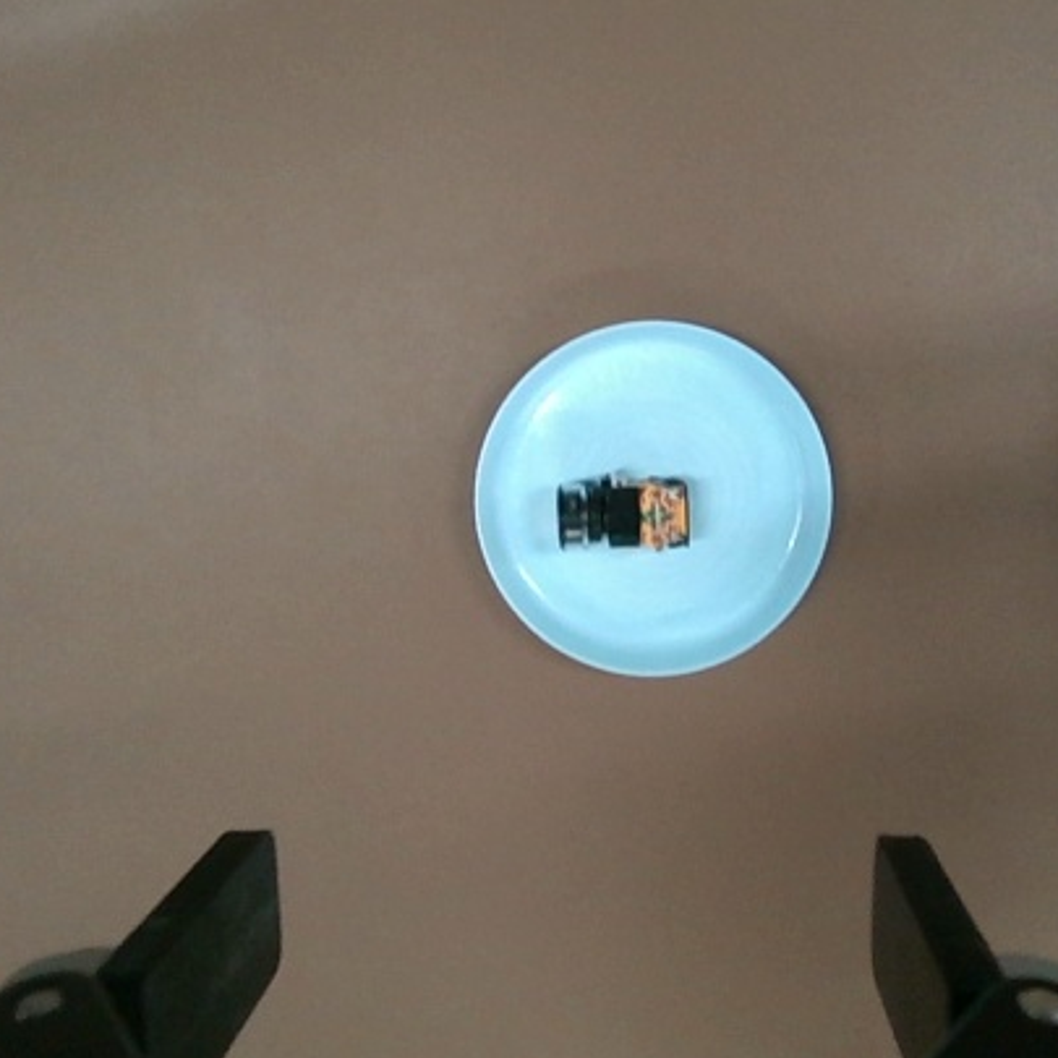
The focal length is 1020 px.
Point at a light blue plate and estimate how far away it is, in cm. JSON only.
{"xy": [636, 398], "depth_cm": 53.0}
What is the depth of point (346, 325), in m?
0.529
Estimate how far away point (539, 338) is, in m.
0.533
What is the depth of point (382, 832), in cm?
56.9
